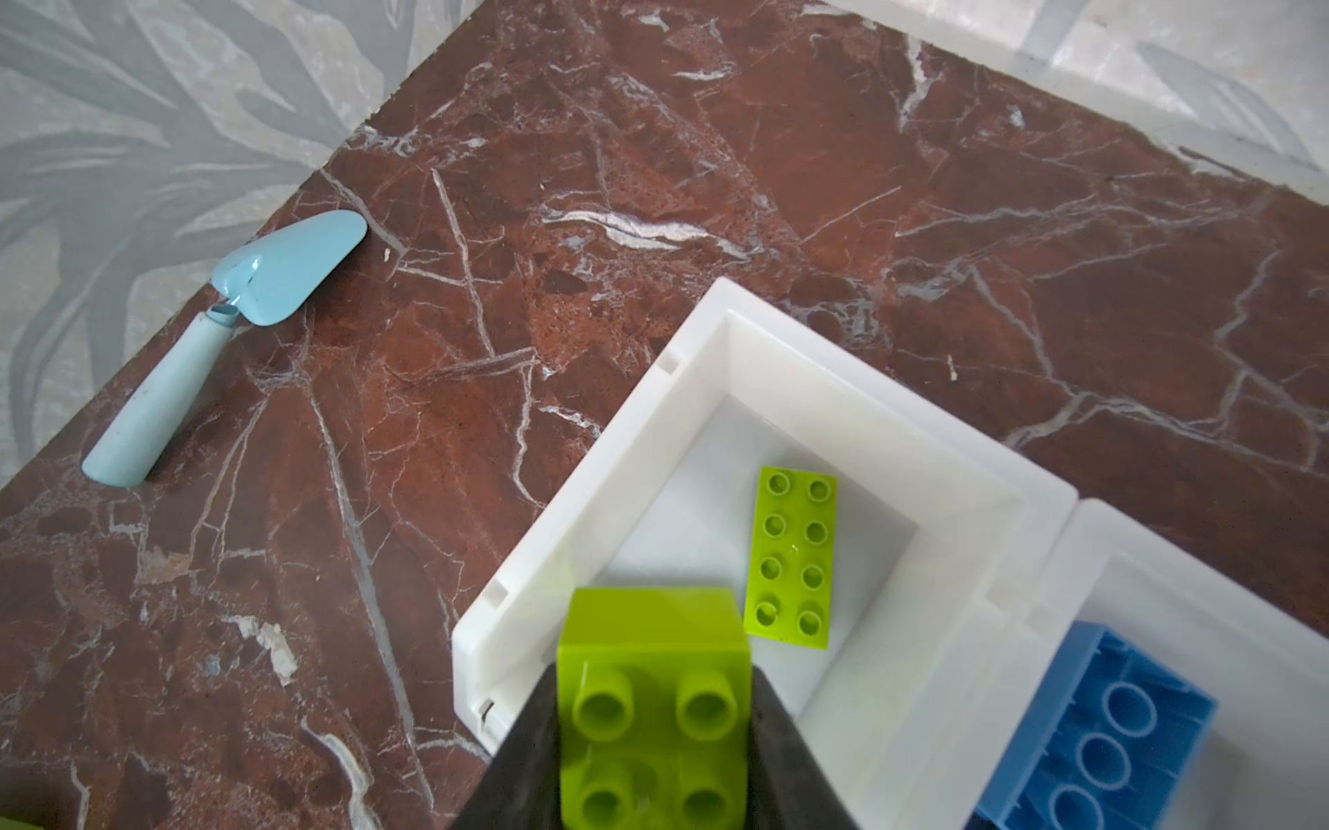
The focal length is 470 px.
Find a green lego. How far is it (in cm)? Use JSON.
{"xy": [651, 631], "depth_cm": 8.0}
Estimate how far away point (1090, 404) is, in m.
0.205
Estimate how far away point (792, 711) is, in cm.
18.8
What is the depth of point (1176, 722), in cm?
13.4
